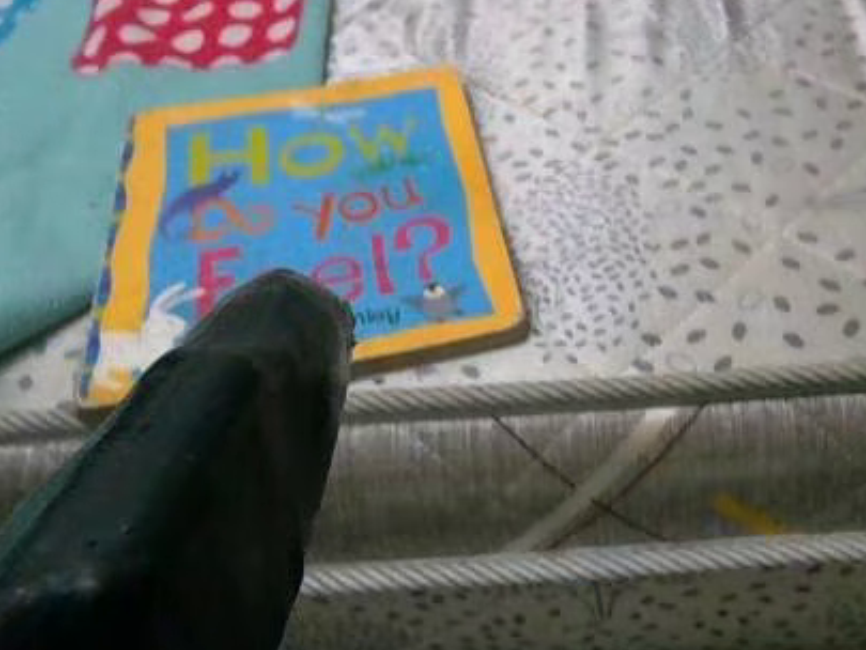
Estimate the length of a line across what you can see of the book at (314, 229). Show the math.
Physical size ≈ 17.2 cm
Endpoints: (106, 263), (494, 200)
Size in the image = √((494 - 106)² + (263 - 200)²) = 393 px
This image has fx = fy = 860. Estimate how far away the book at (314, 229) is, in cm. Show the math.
Depth = focal length · physical size / size in the image = 860 · 17.2 / 393 = 37.6 cm
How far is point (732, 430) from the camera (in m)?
0.321
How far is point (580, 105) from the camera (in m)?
0.443
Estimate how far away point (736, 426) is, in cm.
32.1
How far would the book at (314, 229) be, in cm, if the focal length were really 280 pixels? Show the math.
Depth = focal length · physical size / size in the image = 280 · 17.2 / 393 = 12.3 cm
